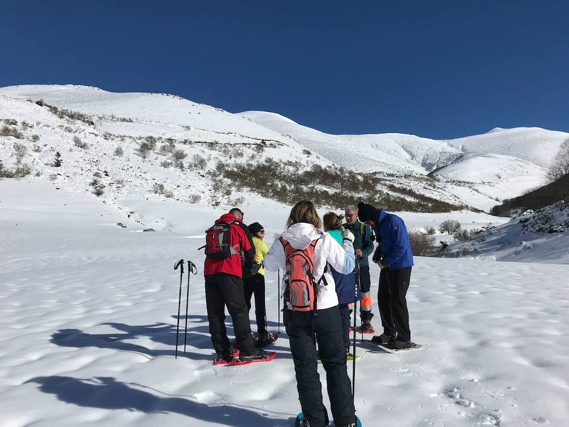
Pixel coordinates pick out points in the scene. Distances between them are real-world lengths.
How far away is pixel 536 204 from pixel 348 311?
118 ft

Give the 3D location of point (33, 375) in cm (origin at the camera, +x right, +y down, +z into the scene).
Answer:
(-315, 203, 429)

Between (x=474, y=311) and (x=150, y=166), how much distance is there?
3582 centimetres

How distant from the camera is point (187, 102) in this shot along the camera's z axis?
251ft

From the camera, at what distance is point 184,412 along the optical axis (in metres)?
3.43

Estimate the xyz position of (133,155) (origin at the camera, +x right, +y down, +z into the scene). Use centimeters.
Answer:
(-1675, -639, 3788)

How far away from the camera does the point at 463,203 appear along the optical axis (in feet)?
182

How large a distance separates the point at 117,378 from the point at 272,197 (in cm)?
3167

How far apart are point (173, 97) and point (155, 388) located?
3314 inches

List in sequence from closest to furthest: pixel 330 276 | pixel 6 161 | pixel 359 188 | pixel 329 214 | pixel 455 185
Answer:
pixel 330 276
pixel 329 214
pixel 6 161
pixel 359 188
pixel 455 185

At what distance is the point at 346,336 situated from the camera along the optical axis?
170 inches

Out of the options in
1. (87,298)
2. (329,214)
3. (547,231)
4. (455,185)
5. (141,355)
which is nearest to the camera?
(329,214)

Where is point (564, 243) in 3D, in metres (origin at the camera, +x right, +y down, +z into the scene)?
(13.35, 1.44, 16.23)

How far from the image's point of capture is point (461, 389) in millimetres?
3568

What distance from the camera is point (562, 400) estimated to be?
10.6 feet

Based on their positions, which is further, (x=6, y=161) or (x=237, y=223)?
(x=6, y=161)

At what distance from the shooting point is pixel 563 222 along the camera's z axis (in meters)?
18.2

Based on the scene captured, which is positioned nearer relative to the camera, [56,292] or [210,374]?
[210,374]

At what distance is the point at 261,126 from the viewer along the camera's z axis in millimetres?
74250

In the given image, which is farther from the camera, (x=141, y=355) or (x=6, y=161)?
(x=6, y=161)

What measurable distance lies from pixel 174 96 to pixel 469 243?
246 feet

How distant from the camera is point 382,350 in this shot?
15.4ft

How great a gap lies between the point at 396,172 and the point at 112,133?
52369 millimetres
